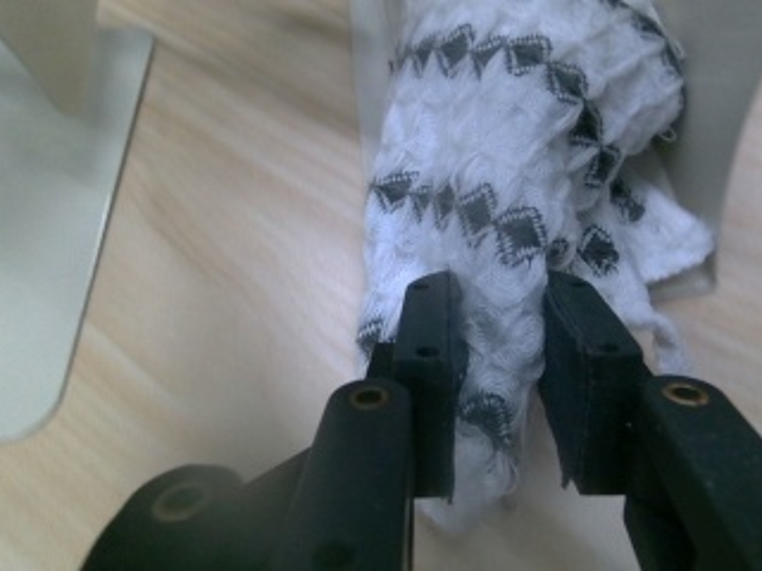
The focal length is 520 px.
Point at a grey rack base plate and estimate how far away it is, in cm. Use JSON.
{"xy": [29, 227], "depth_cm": 14.3}
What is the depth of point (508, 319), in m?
0.087
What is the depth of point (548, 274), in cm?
9.2
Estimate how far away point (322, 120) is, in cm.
15.7
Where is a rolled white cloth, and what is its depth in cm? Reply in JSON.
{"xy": [506, 179], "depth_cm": 8.9}
